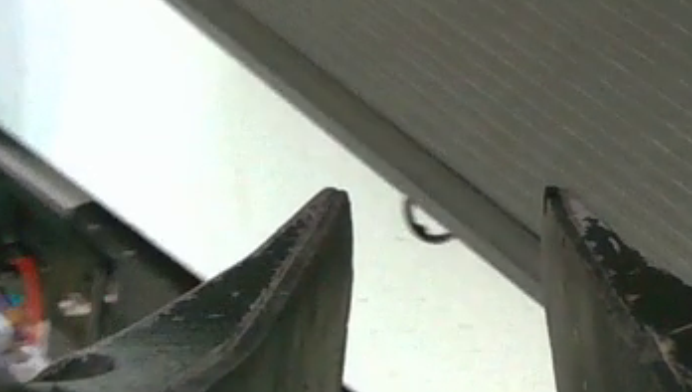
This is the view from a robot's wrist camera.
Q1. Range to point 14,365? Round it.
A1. 59 cm.

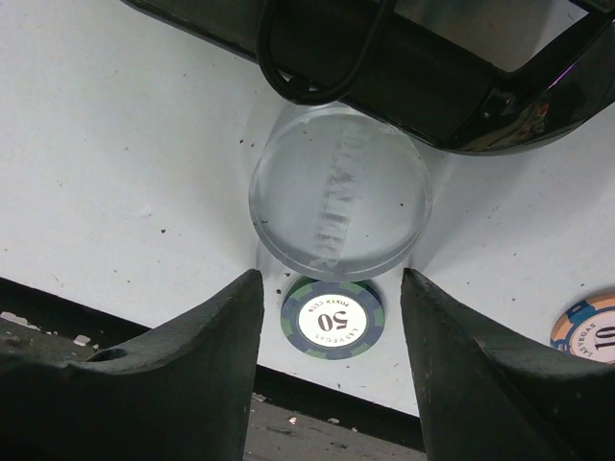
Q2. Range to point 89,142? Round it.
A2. 13 cm.

